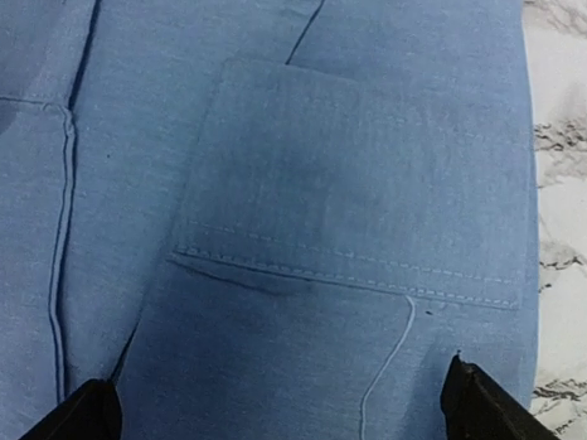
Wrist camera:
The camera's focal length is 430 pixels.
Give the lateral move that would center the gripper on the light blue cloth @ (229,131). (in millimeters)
left by 12 millimetres
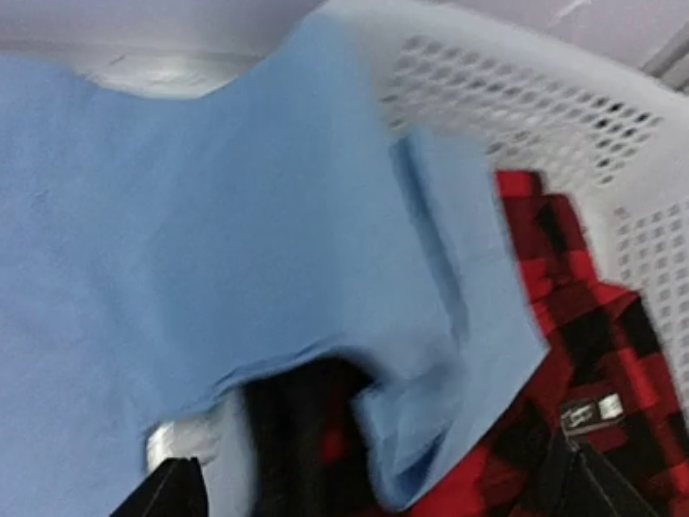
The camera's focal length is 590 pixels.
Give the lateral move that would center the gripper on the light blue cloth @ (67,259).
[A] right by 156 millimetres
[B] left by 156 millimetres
B
